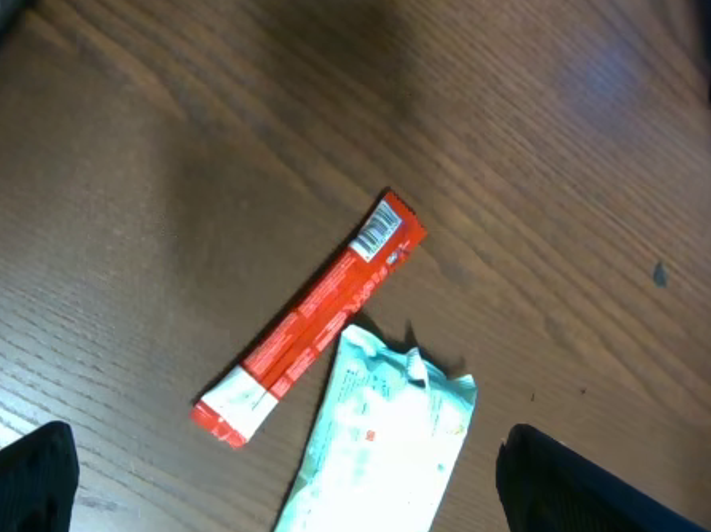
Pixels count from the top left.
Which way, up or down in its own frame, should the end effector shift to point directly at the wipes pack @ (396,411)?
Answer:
down
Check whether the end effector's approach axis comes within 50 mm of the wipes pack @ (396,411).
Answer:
no
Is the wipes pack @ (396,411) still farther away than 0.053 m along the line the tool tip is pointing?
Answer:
yes
